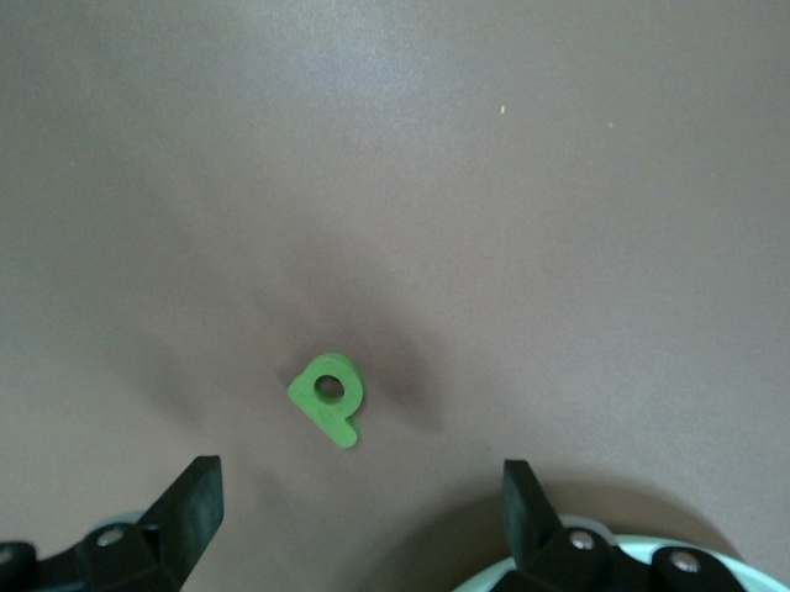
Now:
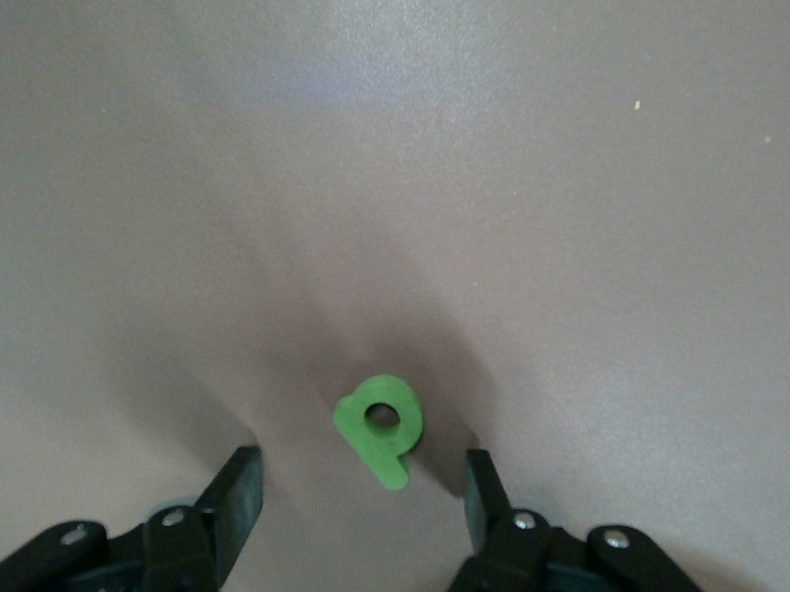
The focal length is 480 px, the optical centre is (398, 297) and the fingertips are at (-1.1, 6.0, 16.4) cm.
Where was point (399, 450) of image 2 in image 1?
[346, 413]
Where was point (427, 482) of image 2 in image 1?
[374, 438]
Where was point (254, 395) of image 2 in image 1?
[220, 381]
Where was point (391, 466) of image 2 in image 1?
[342, 428]
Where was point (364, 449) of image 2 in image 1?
[317, 415]
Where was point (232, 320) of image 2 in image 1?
[196, 321]
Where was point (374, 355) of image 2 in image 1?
[318, 337]
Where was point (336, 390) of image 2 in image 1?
[289, 369]
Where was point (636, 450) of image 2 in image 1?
[550, 397]
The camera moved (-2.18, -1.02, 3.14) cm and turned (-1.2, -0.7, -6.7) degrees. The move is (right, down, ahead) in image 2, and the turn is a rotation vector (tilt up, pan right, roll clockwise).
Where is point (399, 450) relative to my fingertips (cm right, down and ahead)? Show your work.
Same point in image 1: (346, 413)
Lens distortion: small
Corrected for the turn = (346, 413) rotated by (1.2, 0.7, 6.7) degrees = (340, 396)
Parallax in x = 340 - 399 = -59 px
Pixels from centre = 340 - 398 = -58 px
Depth = (focal length * move right - pixels from centre * move ahead) / parallax = (480 * (-2.18) - (-58) * 3.14) / (-59) = (-1046.4 - (-182.12)) / (-59) = -864.28 / (-59) = 14.6 cm
Right of the camera = (x - centre x) * depth / focal length = (399 - 398) * 14.6 / 480 = 0.0 cm
Down from the camera = (y - centre y) * depth / focal length = (450 - 297) * 14.6 / 480 = 4.7 cm
From the fingertips = (right, down, depth) - fingertips = (0.0, 4.7, 14.6) - (-1.1, 6.0, 16.4) = (1.1, -1.3, -1.8) cm
Between the fingers? maybe
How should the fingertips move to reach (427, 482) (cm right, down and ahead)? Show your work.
Same point in image 1: (374, 438)
Lens distortion: small
Corrected for the turn = (374, 438) rotated by (1.2, 0.7, 6.7) degrees = (364, 424)
Parallax in x = 364 - 427 = -63 px
Pixels from centre = 364 - 398 = -34 px
Depth = (focal length * move right - pixels from centre * move ahead) / parallax = (480 * (-2.18) - (-34) * 3.14) / (-63) = (-1046.4 - (-106.76)) / (-63) = -939.64 / (-63) = 14.9 cm
Right of the camera = (x - centre x) * depth / focal length = (427 - 398) * 14.9 / 480 = 0.9 cm
Down from the camera = (y - centre y) * depth / focal length = (482 - 297) * 14.9 / 480 = 5.7 cm
From the fingertips = (right, down, depth) - fingertips = (0.9, 5.7, 14.9) - (-1.1, 6.0, 16.4) = (2.0, -0.3, -1.5) cm
Between the fingers? maybe
